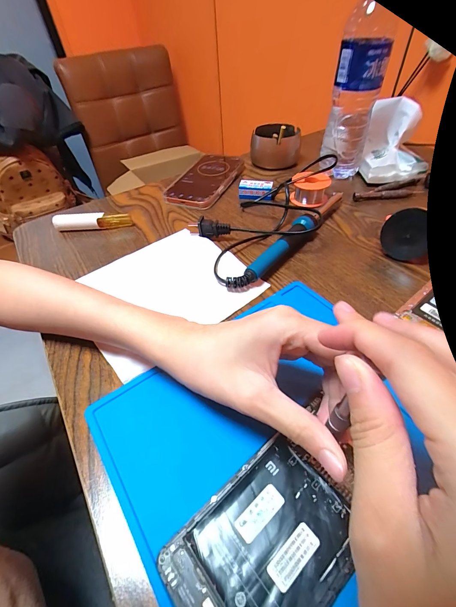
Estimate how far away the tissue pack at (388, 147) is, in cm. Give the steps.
Opposite edges: (393, 97), (393, 182)
Actual size ~ 12.9 cm
Size in pixels = 182 - 97 = 85 px
Focal length ~ 290 px
Distance = focal length * actual size / size in pixels = 290 * 12.9 / 85 = 44.0 cm
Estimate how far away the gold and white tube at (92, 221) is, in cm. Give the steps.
Opposite edges: (52, 223), (132, 219)
Actual size ~ 10.9 cm
Size in pixels = sqrt((132 - 52)**2 + (223 - 219)**2) = 80 px
Distance = focal length * actual size / size in pixels = 290 * 10.9 / 80 = 39.5 cm
